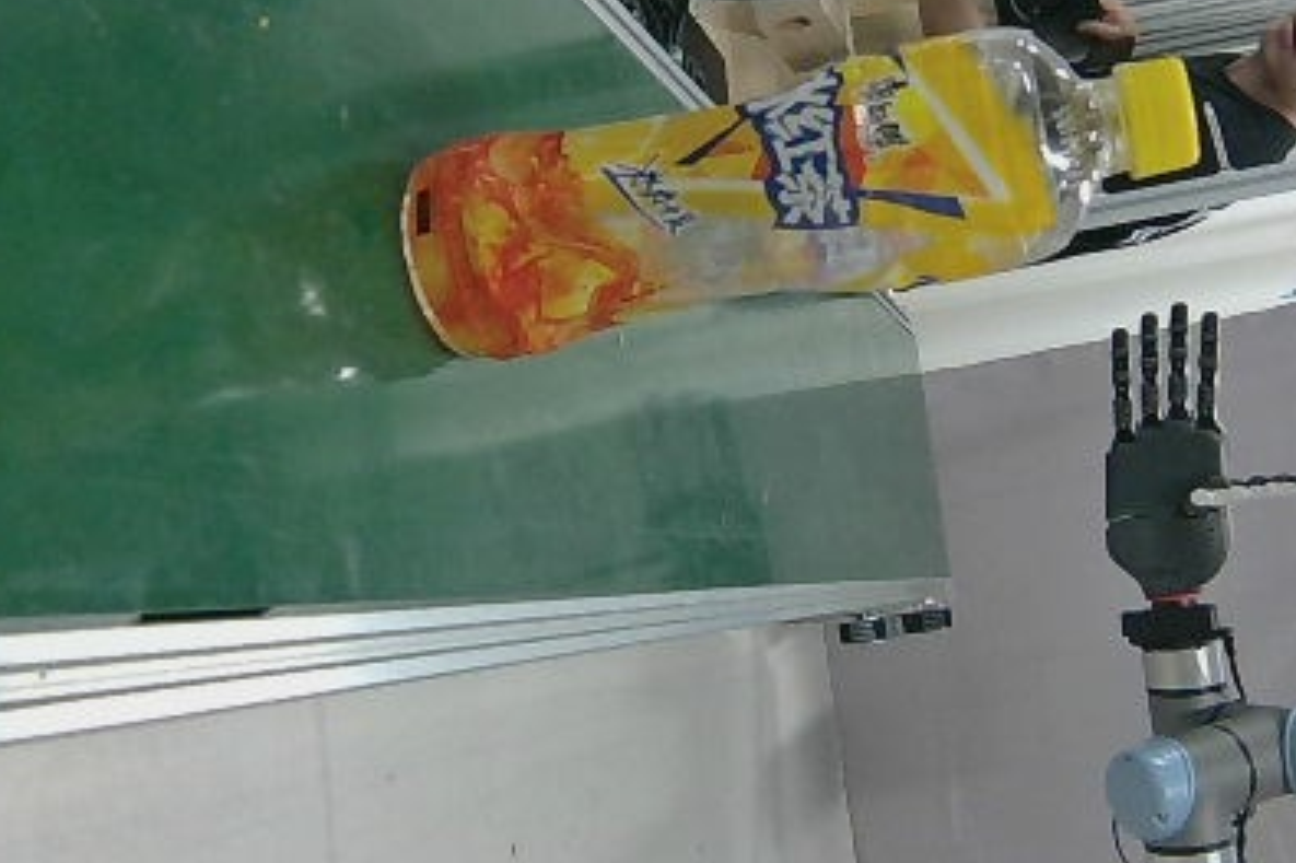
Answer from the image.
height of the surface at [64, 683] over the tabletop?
0 mm

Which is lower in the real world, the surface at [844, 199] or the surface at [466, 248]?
the surface at [466, 248]

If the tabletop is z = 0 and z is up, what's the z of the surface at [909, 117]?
145 mm

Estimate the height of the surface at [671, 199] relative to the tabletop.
78 mm

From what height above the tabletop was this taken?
179 mm

